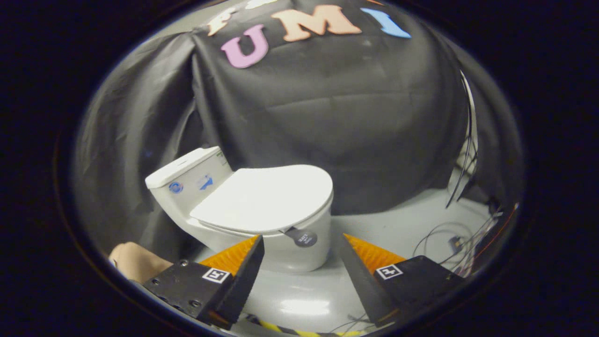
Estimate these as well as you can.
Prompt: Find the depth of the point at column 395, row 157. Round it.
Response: It's about 0.48 m away.

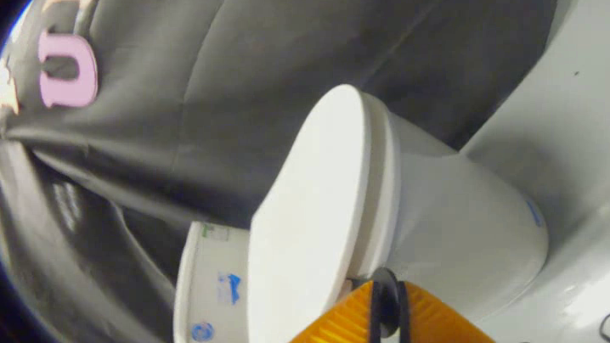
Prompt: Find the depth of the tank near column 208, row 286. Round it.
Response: It's about 0.39 m away.

